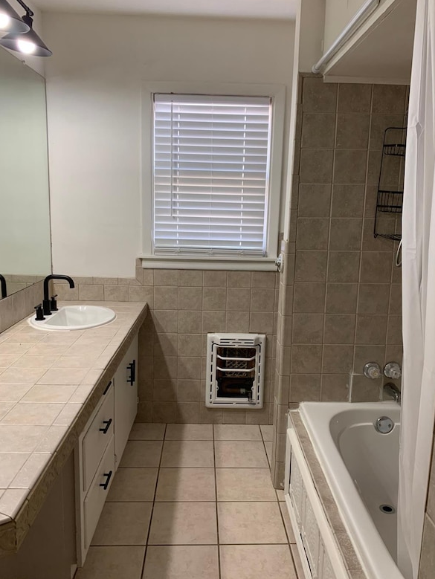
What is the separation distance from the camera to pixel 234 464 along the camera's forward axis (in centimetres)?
284

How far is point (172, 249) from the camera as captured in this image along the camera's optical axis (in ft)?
10.3

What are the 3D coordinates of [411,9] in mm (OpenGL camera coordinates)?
(572, 826, -1420)

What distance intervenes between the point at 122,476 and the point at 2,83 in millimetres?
2151

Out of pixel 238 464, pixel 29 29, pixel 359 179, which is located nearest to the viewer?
pixel 29 29

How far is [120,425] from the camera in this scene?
263cm

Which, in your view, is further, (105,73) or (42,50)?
(105,73)

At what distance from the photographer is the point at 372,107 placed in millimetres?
2265

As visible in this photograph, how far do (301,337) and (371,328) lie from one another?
14.0 inches

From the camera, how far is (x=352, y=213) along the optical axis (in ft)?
7.71

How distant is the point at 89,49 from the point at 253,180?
1.25 m

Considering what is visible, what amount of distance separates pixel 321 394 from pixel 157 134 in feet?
5.98

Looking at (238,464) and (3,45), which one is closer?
(3,45)

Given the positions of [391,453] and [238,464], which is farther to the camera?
[238,464]

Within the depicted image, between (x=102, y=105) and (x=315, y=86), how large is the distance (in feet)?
4.50

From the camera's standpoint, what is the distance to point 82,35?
2.88 m

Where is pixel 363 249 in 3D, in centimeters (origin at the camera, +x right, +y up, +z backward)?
(72, 20, -238)

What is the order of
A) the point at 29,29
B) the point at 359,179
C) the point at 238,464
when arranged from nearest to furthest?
the point at 29,29 < the point at 359,179 < the point at 238,464

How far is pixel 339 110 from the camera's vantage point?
2260mm

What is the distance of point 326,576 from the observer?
162 cm

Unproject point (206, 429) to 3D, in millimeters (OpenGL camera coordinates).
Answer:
(-75, -941, -3262)

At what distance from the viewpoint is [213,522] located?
7.62 ft

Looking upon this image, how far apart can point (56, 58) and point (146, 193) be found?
36.9 inches
